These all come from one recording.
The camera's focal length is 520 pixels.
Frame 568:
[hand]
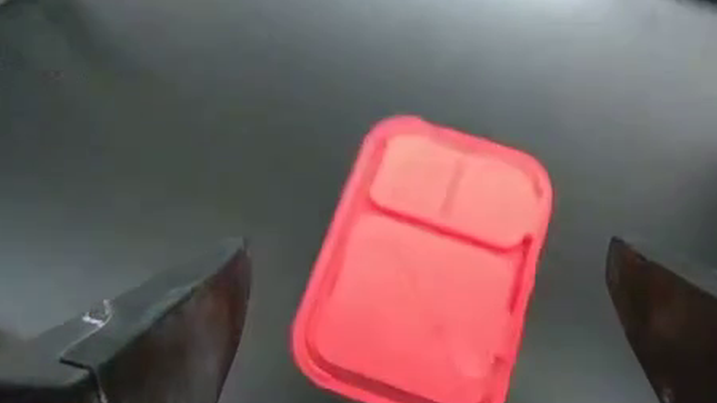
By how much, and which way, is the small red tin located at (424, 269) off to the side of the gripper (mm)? left 3
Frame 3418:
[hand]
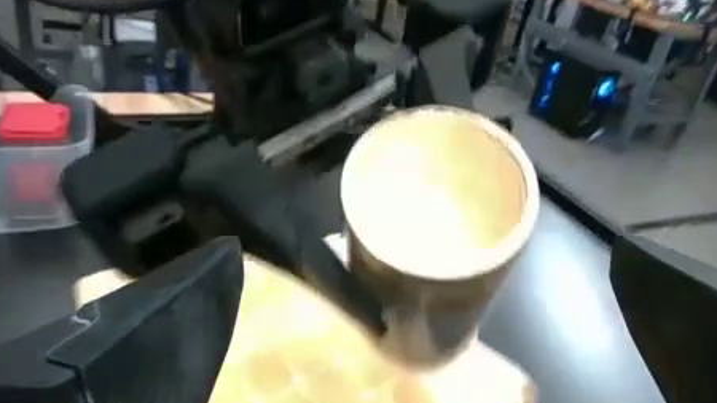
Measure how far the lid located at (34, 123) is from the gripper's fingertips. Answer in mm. 444
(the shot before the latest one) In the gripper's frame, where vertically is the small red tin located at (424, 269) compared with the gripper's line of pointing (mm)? down 5
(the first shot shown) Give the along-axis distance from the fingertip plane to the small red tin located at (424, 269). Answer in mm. 5
